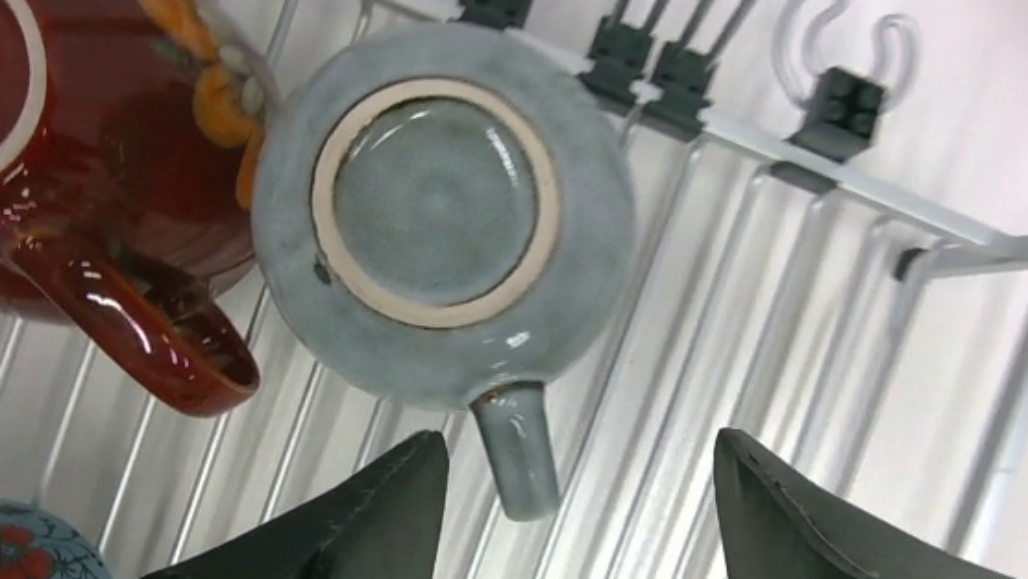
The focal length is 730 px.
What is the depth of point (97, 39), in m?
0.156
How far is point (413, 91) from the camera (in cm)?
15.3
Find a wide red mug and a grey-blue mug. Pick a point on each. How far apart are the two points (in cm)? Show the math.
Wide red mug: pixel (84, 152), depth ≈ 15.8 cm
Grey-blue mug: pixel (444, 217), depth ≈ 15.6 cm
Offset across the image ≈ 8.2 cm
Depth offset = 15.8 − 15.6 = 0.2 cm
Total distance = √(offset across the image² + depth offset²) = √(8.2² + 0.2²) = 8.2 cm
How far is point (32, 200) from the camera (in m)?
0.156
